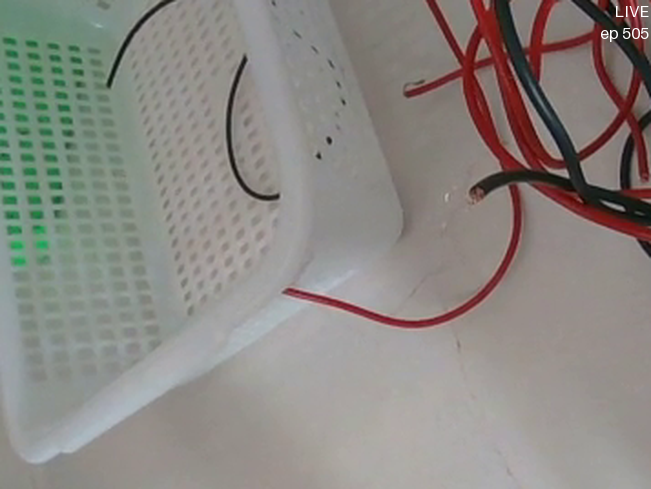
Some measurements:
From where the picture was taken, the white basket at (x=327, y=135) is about 11.6 inches away.
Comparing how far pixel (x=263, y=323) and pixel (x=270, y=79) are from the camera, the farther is pixel (x=263, y=323).
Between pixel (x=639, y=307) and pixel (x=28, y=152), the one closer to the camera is pixel (x=639, y=307).
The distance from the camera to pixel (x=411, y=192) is 13.2 inches.
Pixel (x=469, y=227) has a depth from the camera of 12.2 inches.
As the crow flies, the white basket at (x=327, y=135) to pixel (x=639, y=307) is 5.4 inches.
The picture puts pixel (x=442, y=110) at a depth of 12.8 inches.
